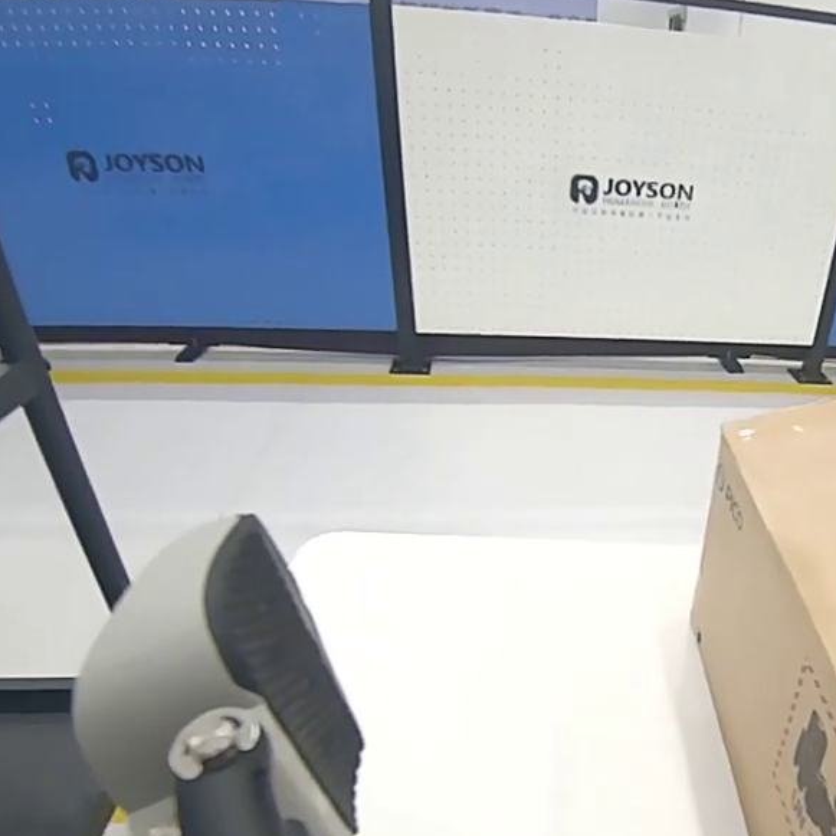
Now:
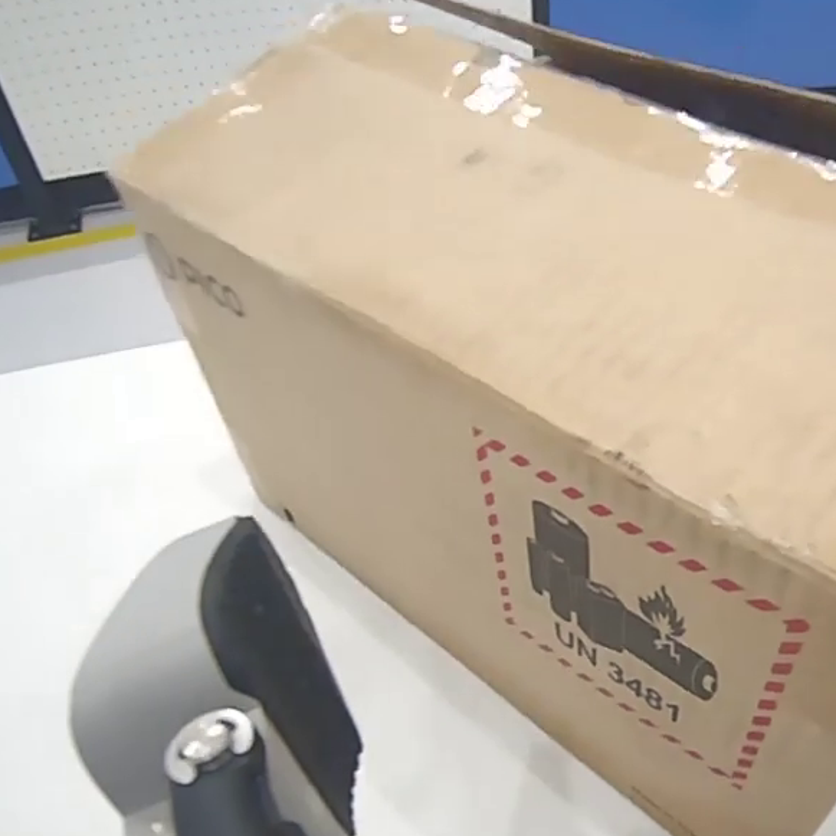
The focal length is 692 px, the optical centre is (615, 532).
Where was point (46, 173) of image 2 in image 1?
[420, 327]
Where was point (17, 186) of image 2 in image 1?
[396, 332]
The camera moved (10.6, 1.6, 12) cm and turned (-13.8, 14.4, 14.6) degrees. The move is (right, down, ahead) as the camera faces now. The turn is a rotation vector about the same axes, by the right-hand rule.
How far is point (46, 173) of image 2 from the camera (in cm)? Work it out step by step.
Same point in image 1: (420, 327)
Lens distortion: too large to triangulate
Depth ≈ 178.7 cm
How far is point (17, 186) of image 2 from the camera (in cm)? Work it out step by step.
Same point in image 1: (396, 332)
Lens distortion: too large to triangulate
Depth ≈ 177.7 cm
